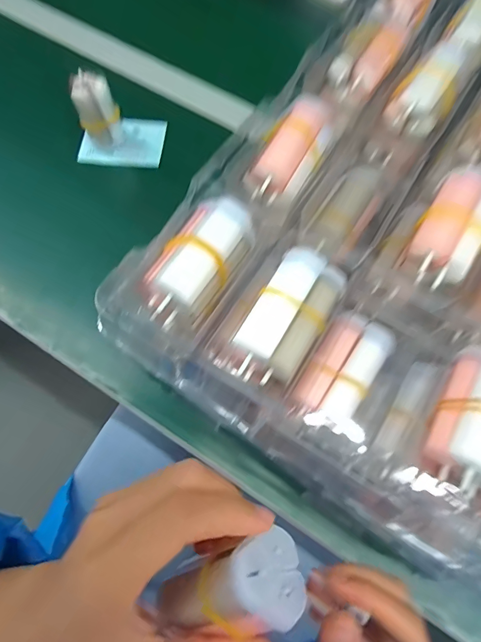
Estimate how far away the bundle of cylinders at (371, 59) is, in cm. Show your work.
Opposite edges: (397, 24), (336, 98)
True span ≈ 6.5 cm
Apparent span = sqrt((397 - 336)^2 + (98 - 24)^2) = 96 px
Focal length ≈ 390 px
Distance from the camera = focal length * true span / apparent span = 390 * 6.5 / 96 = 26.4 cm
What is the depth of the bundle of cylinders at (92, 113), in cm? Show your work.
Opposite edges: (79, 68), (110, 146)
True span ≈ 8.1 cm
Apparent span = sqrt((110 - 79)^2 + (146 - 68)^2) = 84 px
Distance from the camera = focal length * true span / apparent span = 390 * 8.1 / 84 = 37.6 cm
